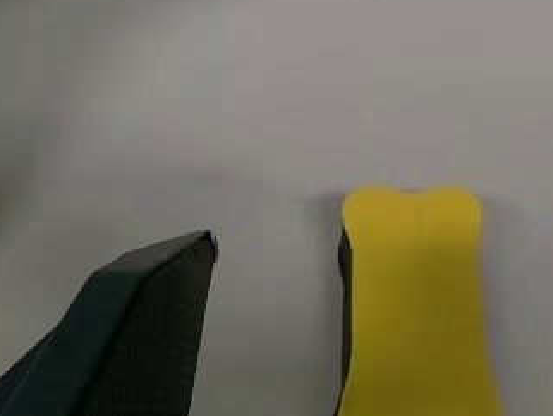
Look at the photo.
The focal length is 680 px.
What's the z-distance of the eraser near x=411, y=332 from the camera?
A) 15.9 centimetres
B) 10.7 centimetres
A) 15.9 centimetres

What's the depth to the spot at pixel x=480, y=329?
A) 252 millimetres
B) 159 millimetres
B) 159 millimetres

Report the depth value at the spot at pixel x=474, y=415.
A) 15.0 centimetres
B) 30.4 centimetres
A) 15.0 centimetres

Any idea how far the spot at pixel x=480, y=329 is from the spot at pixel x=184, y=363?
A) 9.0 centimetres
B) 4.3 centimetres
A) 9.0 centimetres

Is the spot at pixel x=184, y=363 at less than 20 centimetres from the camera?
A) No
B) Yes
B) Yes

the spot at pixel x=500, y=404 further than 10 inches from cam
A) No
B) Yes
A) No

